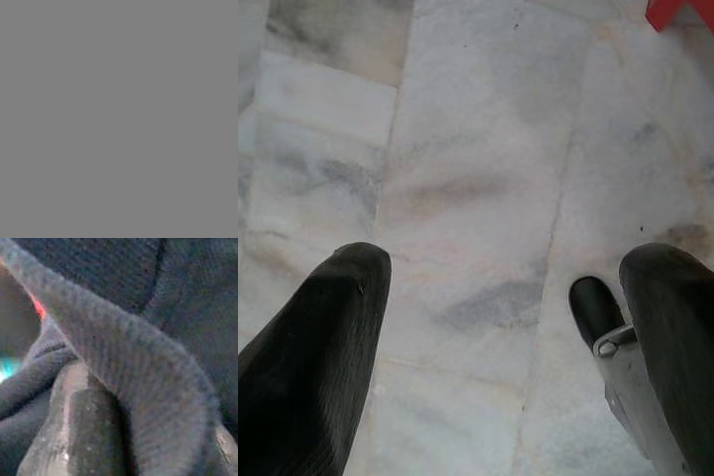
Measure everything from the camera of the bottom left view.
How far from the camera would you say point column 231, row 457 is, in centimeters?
6.4cm
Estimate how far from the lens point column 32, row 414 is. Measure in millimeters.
95mm
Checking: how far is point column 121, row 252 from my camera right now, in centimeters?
7.9cm
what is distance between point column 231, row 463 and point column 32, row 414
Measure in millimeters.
49mm
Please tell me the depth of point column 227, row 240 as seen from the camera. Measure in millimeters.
86mm
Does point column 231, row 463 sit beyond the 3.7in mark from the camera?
No
